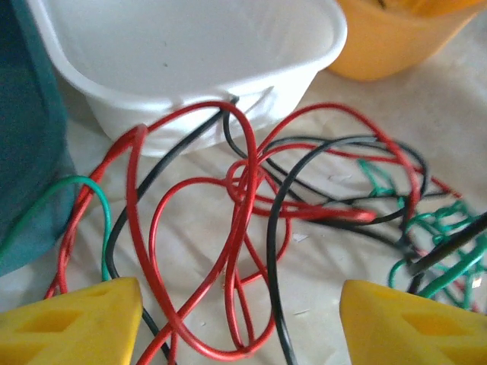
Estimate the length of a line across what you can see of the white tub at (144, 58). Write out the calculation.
True size ~ 12.4 cm
Edge pixels: (58, 69), (319, 69)
Size in pixels = 319 - 58 = 261 px
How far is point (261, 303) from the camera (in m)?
0.158
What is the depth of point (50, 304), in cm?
7.3
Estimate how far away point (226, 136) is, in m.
0.171
